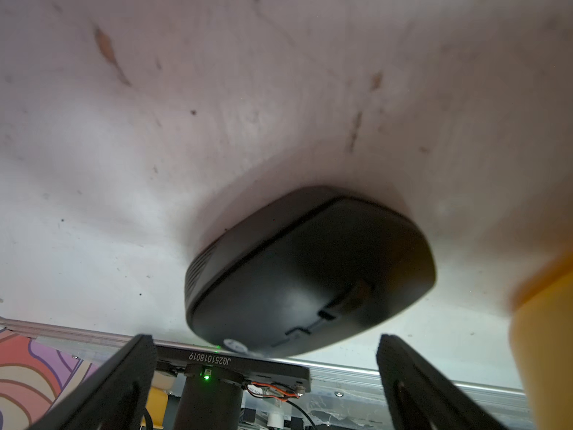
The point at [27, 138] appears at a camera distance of 0.07 metres.
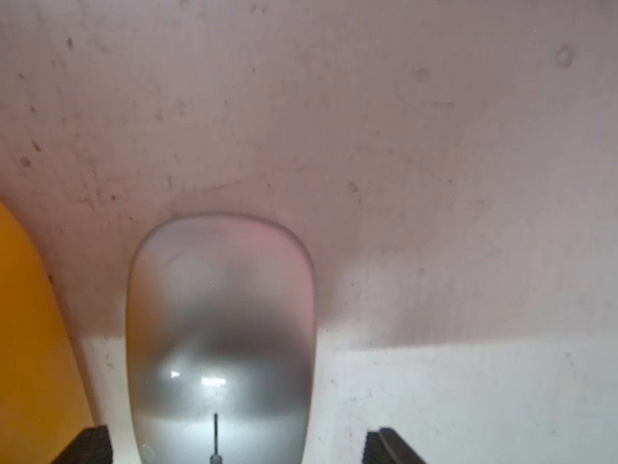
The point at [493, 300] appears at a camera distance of 0.12 metres.
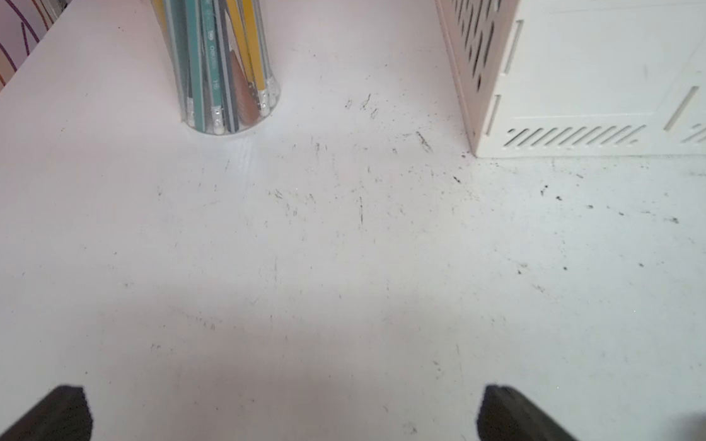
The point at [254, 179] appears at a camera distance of 0.23 metres.
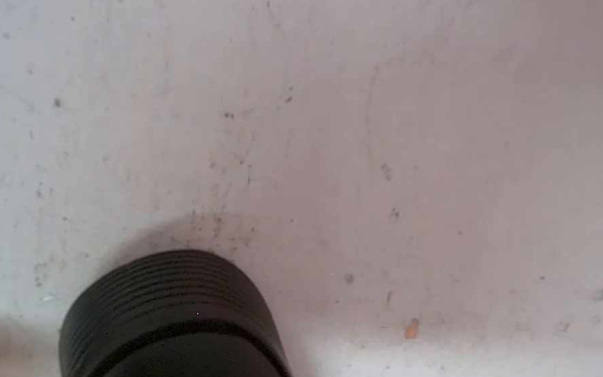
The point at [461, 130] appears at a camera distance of 0.14 metres.
